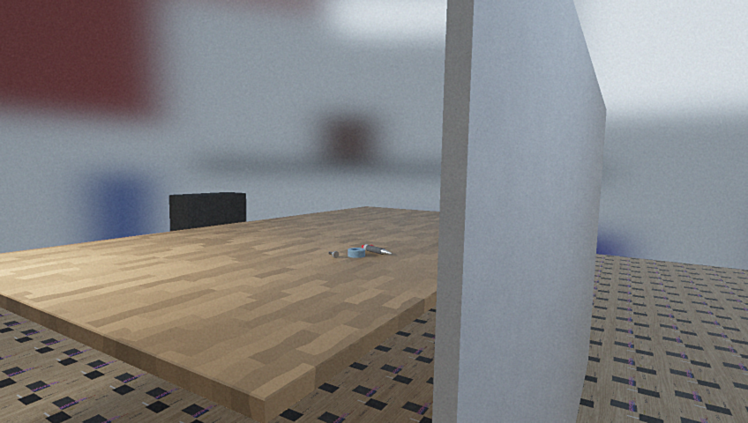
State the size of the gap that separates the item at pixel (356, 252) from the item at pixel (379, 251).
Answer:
3.8 cm.
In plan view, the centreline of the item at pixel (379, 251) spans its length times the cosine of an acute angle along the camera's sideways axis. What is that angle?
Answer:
48°.
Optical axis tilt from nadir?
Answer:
84°.
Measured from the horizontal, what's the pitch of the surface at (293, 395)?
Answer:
90°.
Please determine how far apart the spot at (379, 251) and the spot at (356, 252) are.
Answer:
7.8 cm.
